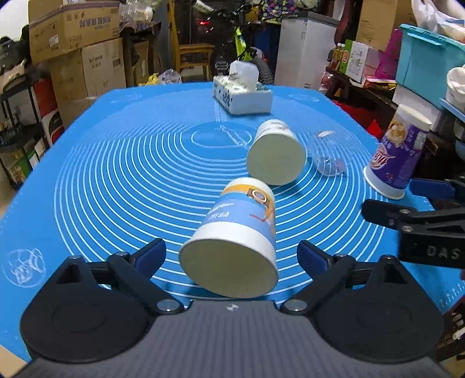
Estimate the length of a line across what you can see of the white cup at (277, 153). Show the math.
True size ≈ 6.4 cm
Endpoints: (252, 143), (304, 165)
Size in pixels = √((304 - 252)² + (165 - 143)²) = 56 px
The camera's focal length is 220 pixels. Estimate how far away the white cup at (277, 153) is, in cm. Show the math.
Distance = focal length × true size / size in pixels = 220 × 6.4 / 56 = 25.1 cm
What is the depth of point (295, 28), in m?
1.24
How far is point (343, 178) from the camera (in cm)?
28.1
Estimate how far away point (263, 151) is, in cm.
23.5
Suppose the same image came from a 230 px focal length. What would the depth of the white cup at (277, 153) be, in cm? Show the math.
Distance = focal length × true size / size in pixels = 230 × 6.4 / 56 = 26.3 cm
